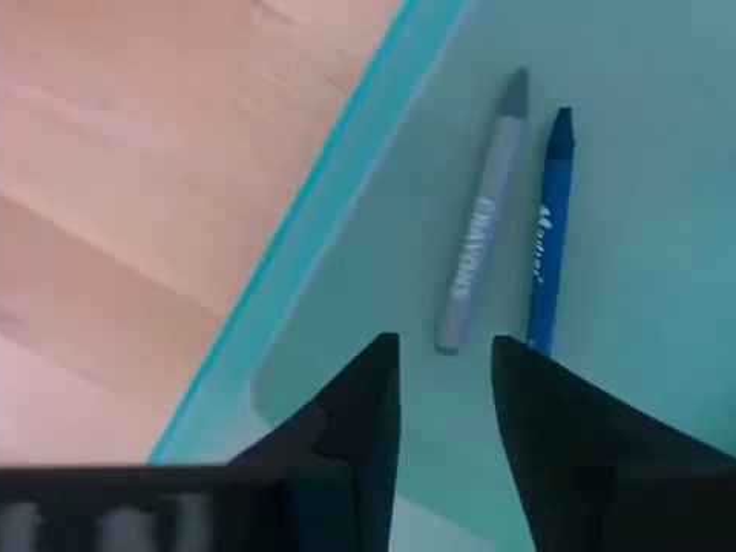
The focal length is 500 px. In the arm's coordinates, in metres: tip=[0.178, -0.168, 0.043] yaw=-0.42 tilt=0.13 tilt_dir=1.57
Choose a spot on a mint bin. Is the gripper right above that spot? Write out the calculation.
Mint bin: pixel (704, 184)
Spot straight below the gripper: (438, 284)
Gap right in the picture ≈ 0.082 m
Gap up in the picture ≈ 0.034 m
Picture right, in the arm's axes = (cos(yaw), sin(yaw)) = (cos(-0.42), sin(-0.42)) = (0.913, -0.408)
Picture up, in the arm's axes = (-sin(yaw), cos(yaw)) = (0.408, 0.913)
Move = gap right * picture right + gap up * picture up = 0.082 * (0.913, -0.408) + 0.034 * (0.408, 0.913) = (0.089, -0.002) m
Goal = tip + move = (0.178, -0.168) + (0.089, -0.002) = (0.267, -0.170) m
Distance to move = sqrt(0.089^2 + (-0.002)^2) = 0.089 m
Lined up (within 0.02 m)? 0.089 >= 0.02, so no
